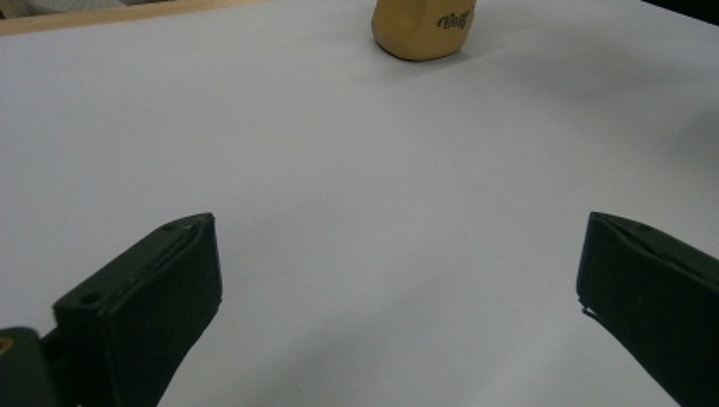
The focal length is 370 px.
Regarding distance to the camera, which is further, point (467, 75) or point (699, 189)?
point (467, 75)

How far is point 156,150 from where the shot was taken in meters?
0.200

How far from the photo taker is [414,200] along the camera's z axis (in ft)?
0.628

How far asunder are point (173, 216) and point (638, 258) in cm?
17.1

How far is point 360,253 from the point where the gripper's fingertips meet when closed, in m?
0.055

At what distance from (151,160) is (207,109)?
0.178 ft

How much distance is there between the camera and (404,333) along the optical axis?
0.140 meters

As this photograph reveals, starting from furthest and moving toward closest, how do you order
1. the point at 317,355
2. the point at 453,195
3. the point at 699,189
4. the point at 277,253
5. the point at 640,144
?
the point at 640,144 → the point at 699,189 → the point at 453,195 → the point at 277,253 → the point at 317,355

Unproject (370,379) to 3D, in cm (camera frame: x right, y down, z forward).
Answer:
(0.4, 6.2, 12.8)

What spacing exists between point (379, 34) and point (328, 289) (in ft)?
0.765

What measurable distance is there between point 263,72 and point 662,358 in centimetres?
27.0

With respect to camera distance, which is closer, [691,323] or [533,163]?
[691,323]

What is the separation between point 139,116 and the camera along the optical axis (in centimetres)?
22.0

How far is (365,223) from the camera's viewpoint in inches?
7.00

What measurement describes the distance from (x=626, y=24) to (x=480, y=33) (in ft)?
0.671

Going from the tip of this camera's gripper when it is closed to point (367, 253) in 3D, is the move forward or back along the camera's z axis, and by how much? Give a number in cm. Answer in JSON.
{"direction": "forward", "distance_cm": 5.3}

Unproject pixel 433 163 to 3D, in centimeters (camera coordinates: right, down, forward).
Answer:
(4.4, -2.3, 21.4)

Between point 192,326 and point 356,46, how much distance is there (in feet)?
0.951

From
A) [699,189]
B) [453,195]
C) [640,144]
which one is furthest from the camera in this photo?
[640,144]

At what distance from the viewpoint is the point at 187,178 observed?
18.7cm

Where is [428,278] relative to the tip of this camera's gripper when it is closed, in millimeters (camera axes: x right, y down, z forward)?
(20, 26, 46)

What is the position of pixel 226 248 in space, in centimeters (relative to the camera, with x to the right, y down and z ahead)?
(-5.7, 2.0, 16.0)

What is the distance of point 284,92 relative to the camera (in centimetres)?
25.4

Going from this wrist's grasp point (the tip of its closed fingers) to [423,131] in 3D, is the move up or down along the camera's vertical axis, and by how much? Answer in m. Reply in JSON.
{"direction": "up", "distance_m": 0.052}

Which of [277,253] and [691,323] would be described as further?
[277,253]

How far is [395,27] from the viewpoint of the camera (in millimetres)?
289

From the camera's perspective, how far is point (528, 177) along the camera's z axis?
213 mm
